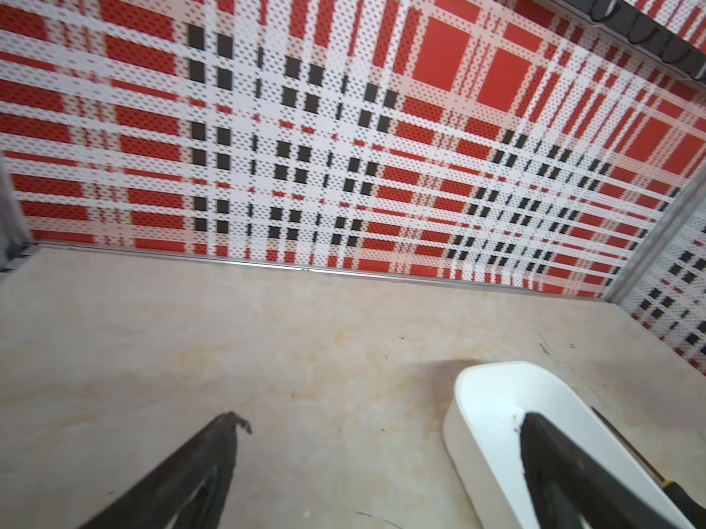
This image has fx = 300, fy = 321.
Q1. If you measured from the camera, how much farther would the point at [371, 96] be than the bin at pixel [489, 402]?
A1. 90 mm.

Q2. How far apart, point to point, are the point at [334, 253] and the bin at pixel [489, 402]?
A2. 344 mm.

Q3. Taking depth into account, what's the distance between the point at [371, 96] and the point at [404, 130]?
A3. 72 mm.

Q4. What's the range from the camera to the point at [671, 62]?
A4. 445 mm.

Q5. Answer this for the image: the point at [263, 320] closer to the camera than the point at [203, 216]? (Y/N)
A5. Y.

